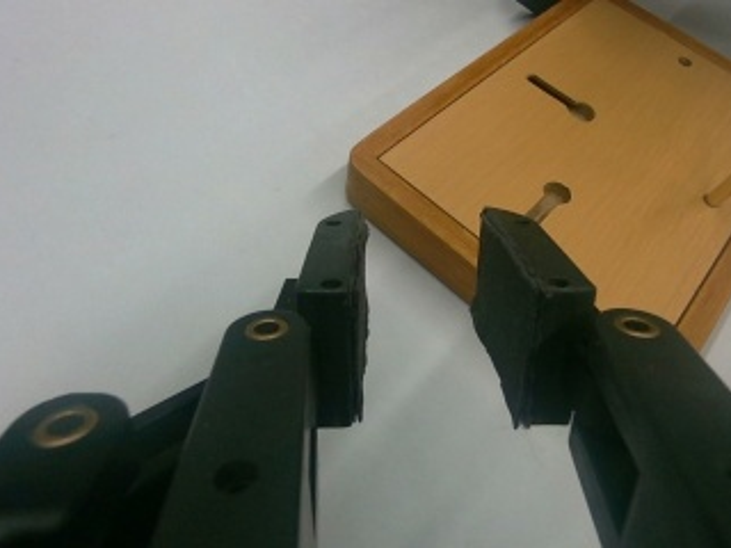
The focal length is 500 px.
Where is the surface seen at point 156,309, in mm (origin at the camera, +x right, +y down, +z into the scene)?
(-62, 11, 151)

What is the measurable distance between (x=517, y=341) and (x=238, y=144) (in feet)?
0.453

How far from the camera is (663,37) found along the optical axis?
0.217 m

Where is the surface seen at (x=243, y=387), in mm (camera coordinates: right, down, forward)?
(-16, 15, 66)

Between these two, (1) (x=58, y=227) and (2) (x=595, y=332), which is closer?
(2) (x=595, y=332)

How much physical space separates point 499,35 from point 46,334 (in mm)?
225

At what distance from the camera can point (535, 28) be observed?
0.210 m

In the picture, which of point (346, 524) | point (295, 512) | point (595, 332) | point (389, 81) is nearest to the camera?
point (295, 512)

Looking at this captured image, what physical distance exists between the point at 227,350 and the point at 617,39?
0.734 ft

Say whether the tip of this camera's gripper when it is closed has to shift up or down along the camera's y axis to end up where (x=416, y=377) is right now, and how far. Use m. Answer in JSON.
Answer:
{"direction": "down", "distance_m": 0.036}

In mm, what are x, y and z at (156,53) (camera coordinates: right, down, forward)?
(-85, -90, 206)

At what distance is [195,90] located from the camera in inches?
7.80

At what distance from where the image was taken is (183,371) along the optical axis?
0.469 feet

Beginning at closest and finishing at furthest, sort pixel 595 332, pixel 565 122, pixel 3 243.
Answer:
pixel 595 332 < pixel 3 243 < pixel 565 122

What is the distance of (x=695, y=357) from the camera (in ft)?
0.216

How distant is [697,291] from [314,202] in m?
0.131

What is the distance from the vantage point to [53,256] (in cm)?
15.6

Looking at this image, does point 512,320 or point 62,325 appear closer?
point 512,320

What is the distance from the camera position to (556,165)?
0.561 ft

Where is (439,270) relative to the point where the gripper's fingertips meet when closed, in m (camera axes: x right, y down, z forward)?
(0.014, 0.003, 0.055)

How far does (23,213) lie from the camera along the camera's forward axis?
0.535 feet

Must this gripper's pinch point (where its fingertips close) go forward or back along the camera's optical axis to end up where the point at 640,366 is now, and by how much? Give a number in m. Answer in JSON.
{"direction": "back", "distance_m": 0.043}

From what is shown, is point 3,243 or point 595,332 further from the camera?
point 3,243

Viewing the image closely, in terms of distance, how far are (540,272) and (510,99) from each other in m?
0.126

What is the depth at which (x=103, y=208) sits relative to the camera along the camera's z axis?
0.167 metres

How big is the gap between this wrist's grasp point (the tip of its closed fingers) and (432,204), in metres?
0.055

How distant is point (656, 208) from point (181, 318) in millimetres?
160
